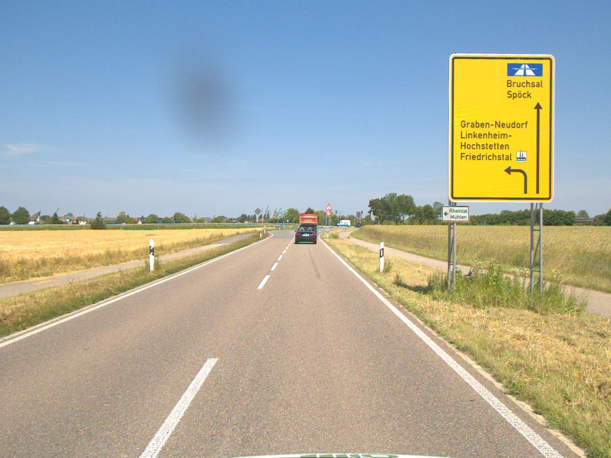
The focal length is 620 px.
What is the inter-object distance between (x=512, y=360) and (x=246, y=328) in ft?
13.1

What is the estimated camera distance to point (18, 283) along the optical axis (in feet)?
69.8

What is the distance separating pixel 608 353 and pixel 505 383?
225cm

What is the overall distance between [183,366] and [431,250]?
37.9 meters

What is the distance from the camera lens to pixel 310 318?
10.4 meters

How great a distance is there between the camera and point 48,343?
8.26m

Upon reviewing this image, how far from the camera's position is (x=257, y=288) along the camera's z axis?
1505 centimetres

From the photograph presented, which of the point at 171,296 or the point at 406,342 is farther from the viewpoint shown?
the point at 171,296

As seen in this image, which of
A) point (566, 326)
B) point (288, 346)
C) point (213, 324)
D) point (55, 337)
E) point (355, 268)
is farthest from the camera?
point (355, 268)

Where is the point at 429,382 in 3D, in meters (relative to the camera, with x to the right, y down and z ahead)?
(1.25, 1.47, 6.21)

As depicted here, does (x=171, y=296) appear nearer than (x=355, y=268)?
Yes

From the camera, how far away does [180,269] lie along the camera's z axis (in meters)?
21.7

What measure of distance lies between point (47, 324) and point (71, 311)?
4.56 feet

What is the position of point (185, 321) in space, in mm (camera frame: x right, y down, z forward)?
(-1942, 1424, 10030)

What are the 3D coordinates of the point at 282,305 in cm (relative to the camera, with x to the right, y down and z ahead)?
(-44, 141, 1185)

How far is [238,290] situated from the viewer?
1466cm

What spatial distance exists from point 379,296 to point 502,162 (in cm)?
384

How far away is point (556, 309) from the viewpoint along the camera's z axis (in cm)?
1256

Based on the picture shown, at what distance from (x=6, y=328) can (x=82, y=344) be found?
1.80 metres

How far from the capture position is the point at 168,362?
23.0 ft

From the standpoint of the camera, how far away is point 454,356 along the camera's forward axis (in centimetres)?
741

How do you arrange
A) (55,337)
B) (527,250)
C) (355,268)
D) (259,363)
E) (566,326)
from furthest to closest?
(527,250) → (355,268) → (566,326) → (55,337) → (259,363)

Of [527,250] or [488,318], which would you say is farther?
[527,250]
